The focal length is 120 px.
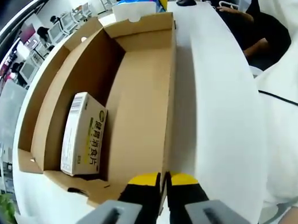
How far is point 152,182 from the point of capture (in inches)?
3.16

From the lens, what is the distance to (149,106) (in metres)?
0.197

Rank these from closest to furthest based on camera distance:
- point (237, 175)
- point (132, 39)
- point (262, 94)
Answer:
point (237, 175)
point (262, 94)
point (132, 39)

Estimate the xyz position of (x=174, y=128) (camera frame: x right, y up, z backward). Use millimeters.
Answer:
(38, -24, -178)

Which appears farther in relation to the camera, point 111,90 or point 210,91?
point 111,90

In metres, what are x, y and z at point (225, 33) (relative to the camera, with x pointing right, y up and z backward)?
(0.213, 0.235, -0.246)

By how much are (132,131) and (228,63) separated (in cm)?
23.5

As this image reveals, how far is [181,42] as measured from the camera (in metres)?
0.257

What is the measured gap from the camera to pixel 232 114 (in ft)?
0.531

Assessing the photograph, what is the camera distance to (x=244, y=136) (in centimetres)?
14.2

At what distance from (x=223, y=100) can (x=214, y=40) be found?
0.601ft

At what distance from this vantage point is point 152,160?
162 mm

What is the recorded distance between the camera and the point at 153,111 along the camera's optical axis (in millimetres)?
192

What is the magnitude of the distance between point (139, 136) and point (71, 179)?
119 mm

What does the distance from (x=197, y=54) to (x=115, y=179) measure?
0.940ft

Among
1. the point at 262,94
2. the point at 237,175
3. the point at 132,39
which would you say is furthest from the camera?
the point at 132,39

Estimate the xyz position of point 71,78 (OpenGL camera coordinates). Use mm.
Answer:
(-124, 53, -158)

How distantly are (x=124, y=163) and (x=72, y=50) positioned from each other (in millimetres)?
326

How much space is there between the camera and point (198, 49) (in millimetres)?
235

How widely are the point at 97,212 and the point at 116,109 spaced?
0.179 metres

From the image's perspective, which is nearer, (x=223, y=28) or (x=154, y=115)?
(x=154, y=115)

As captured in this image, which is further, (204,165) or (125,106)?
(125,106)

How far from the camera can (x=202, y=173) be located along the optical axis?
0.141 metres
